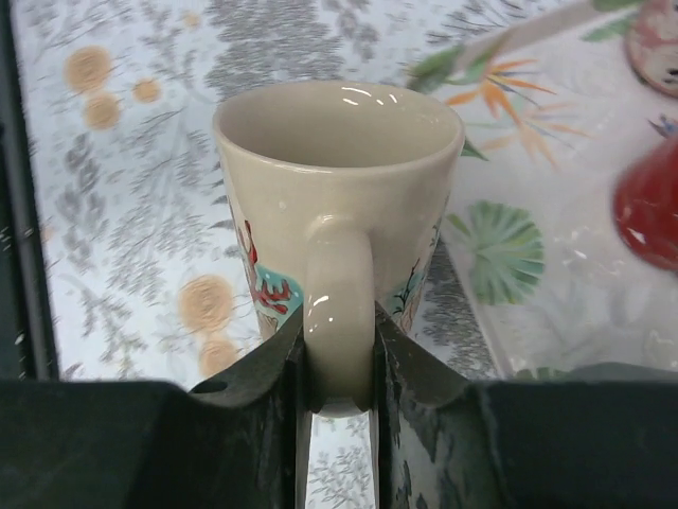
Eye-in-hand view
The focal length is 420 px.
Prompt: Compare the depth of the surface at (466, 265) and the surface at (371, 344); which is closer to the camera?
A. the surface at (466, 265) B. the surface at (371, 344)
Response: B

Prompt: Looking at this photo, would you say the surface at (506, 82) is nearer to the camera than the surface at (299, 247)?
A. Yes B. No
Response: B

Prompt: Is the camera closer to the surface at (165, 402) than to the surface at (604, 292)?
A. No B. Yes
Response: B

